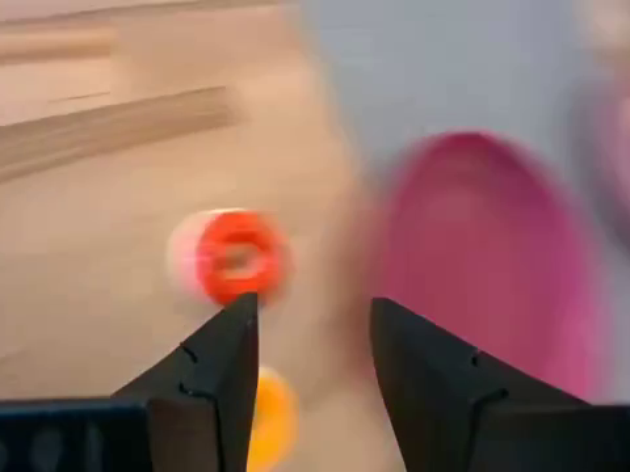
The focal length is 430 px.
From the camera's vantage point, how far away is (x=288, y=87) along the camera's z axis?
0.232 m

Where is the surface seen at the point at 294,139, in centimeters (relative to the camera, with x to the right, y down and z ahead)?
(-1.1, -5.2, 22.8)

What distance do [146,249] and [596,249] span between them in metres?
0.325

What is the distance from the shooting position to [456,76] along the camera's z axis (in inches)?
11.67

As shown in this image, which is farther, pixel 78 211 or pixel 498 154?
pixel 498 154

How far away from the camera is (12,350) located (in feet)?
0.495

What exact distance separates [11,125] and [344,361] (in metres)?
0.185

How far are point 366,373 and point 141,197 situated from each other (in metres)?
0.141

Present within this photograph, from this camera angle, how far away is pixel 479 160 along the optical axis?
0.277 meters

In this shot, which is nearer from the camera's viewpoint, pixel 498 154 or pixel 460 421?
pixel 460 421

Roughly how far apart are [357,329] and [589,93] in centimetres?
30.5

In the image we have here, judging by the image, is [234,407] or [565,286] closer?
[234,407]

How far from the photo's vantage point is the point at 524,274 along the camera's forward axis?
0.283 m

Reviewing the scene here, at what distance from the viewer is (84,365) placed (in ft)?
0.530

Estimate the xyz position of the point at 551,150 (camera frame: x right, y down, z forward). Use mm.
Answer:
(176, -64, 331)

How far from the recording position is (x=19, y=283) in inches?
6.15

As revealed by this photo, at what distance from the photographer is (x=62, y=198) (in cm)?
16.9
